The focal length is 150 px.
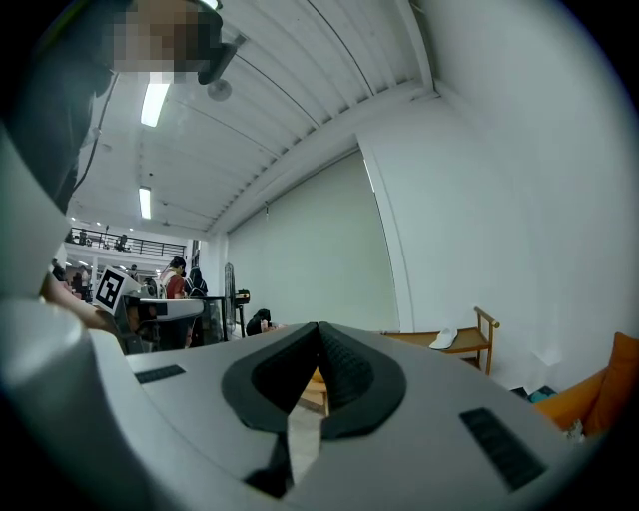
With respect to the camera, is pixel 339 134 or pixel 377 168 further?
pixel 339 134

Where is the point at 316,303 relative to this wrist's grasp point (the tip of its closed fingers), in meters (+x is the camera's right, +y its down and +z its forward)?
(-0.052, 0.520, 1.516)

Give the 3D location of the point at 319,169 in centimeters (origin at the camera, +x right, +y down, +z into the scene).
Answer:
(-1.7, -105.2, 177.7)

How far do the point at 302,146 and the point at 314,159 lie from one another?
247 millimetres

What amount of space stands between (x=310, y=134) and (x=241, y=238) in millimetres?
2310

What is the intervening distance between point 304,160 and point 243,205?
1444 millimetres

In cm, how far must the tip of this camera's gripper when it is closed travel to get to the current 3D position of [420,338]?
103.4

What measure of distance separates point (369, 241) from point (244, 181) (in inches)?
89.20

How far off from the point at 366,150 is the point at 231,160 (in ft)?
6.02

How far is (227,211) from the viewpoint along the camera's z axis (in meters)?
2.90

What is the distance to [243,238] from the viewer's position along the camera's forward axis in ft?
9.31

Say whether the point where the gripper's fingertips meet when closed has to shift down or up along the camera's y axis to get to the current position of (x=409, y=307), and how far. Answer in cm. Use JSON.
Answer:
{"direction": "down", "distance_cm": 33.9}

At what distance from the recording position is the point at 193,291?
1.67m

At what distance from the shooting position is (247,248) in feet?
8.85

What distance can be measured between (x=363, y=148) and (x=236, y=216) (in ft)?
8.41

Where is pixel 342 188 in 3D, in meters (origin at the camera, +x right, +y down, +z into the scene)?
(0.235, -0.696, 1.564)

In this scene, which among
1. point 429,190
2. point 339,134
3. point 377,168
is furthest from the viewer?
point 339,134

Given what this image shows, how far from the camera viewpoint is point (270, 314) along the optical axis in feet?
6.92

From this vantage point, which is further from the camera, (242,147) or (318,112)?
(242,147)

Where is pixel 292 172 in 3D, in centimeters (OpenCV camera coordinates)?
(-38.8, -106.2, 185.3)

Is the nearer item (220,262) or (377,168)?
(377,168)

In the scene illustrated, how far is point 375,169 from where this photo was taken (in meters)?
1.19

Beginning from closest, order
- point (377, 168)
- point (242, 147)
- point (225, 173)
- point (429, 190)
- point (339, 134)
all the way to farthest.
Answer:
point (429, 190)
point (377, 168)
point (339, 134)
point (242, 147)
point (225, 173)

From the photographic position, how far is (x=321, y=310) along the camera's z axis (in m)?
1.56

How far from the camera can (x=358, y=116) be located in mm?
1225

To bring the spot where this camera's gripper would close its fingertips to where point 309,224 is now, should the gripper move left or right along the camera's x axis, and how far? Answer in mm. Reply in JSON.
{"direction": "left", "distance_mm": 141}

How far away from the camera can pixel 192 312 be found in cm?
18.4
